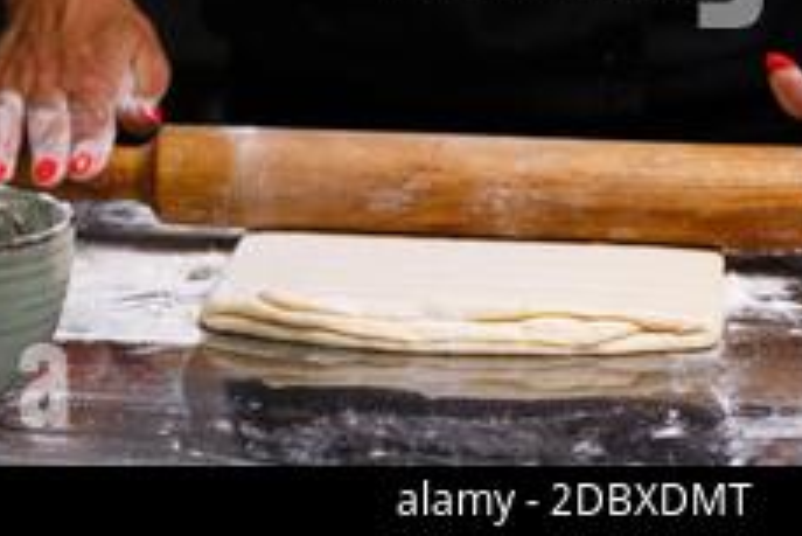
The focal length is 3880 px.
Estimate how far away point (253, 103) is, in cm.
202.8
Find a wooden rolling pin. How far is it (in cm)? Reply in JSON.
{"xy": [495, 190], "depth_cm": 172.6}
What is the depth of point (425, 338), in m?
1.593
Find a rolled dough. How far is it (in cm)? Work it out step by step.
Pixel: (467, 296)
Edge pixels: (218, 289), (719, 303)
Apparent size = √((719 − 218)² + (303 − 289)²) = 501 px
Actual size ≈ 21.0 cm
Distance from the camera = focal length × actual size / apparent size = 3880 × 21.0 / 501 = 162.6 cm
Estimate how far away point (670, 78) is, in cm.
197.8
